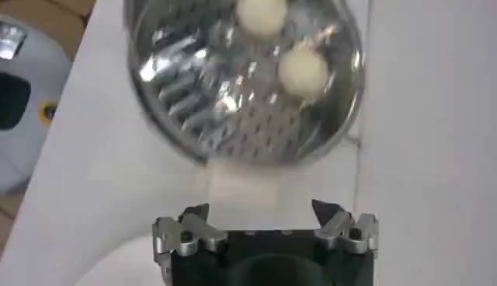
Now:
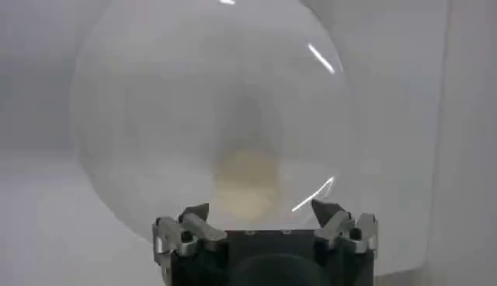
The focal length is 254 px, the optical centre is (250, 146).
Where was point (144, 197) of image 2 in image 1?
out of view
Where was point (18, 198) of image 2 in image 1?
out of view
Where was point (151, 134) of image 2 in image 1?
out of view
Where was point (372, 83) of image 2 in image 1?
out of view
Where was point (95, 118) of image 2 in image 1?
out of view
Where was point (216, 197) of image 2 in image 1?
out of view
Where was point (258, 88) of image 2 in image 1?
out of view
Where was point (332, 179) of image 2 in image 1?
out of view
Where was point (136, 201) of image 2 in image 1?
out of view
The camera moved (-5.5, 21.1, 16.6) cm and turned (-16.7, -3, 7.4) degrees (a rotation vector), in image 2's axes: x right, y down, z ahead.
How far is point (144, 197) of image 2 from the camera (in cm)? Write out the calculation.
Match in image 1: out of view, so can't triangulate
Depth by eye ≈ 27.2 cm
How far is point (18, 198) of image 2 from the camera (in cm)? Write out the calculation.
Match in image 1: out of view, so can't triangulate
Depth by eye ≈ 24.4 cm
